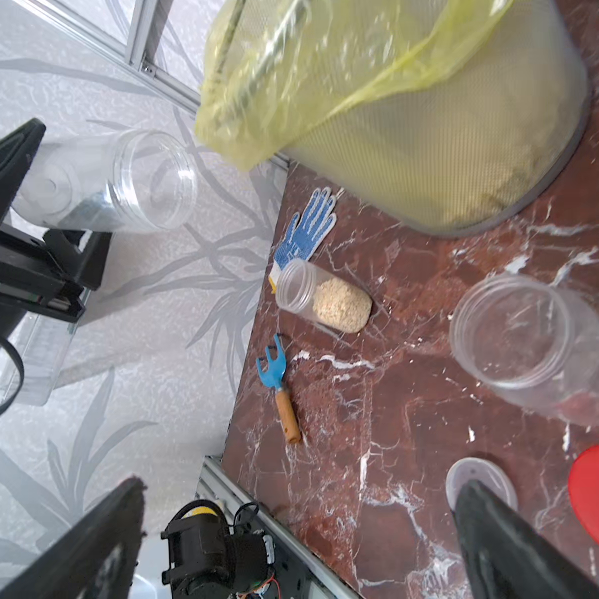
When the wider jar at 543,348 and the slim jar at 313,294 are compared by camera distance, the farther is the slim jar.
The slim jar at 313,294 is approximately 62 mm in width.
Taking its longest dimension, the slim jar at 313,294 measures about 129 mm.
